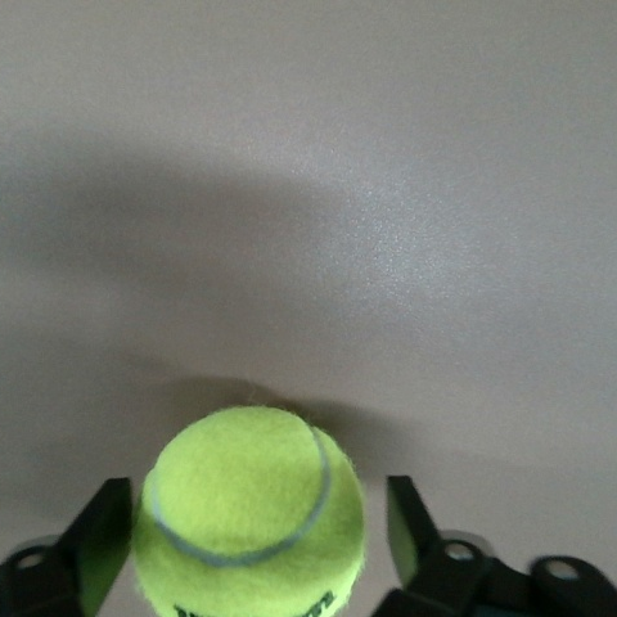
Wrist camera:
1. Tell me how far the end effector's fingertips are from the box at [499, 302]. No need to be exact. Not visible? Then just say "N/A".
N/A
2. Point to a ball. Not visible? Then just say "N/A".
[252, 541]
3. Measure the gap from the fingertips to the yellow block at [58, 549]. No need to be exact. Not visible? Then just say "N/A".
N/A
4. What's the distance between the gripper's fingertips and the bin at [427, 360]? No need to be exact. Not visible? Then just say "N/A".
N/A
